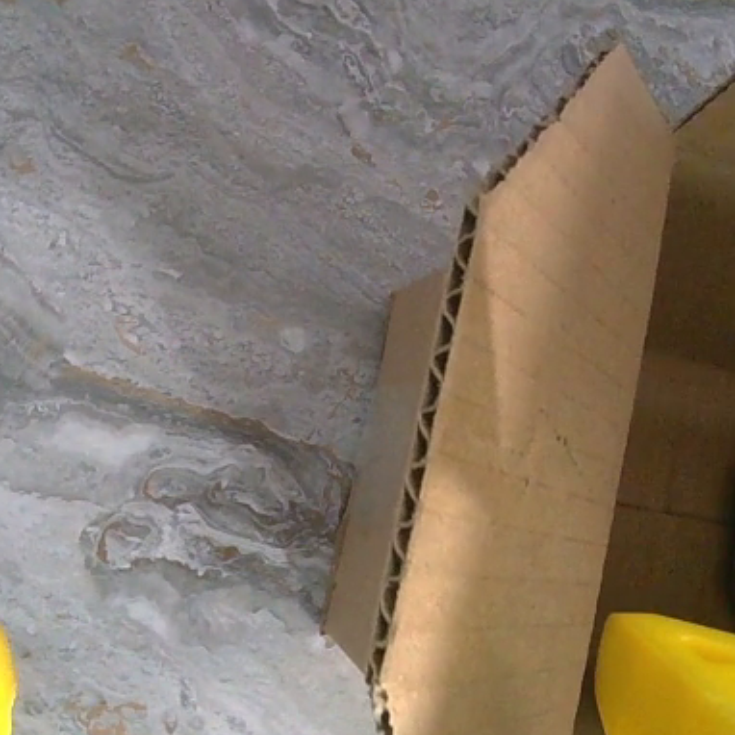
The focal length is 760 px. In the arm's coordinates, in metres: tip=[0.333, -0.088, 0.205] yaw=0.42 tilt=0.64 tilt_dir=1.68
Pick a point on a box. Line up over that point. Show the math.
Box: at (732, 437)
Spot straight below the gripper: (301, 660)
Offset right in the picture ≈ 0.230 m
Offset up in the picture ≈ 0.044 m
Picture right, in the arm's axes = (cos(yaw), sin(yaw)) = (cos(0.42), sin(0.42)) = (0.913, 0.408)
Picture up, in the arm's axes = (-sin(yaw), cos(yaw)) = (-0.408, 0.913)
Move = offset right × picture right + offset up × picture up = 0.230 × (0.913, 0.408) + 0.044 × (-0.408, 0.913) = (0.192, 0.134) m
Goal = tip + move = (0.333, -0.088) + (0.192, 0.134) = (0.525, 0.046) m
Distance to move = √(0.192² + 0.134²) = 0.234 m
Lined up to begin with (within 0.02 m)? 0.234 ≥ 0.02, so no
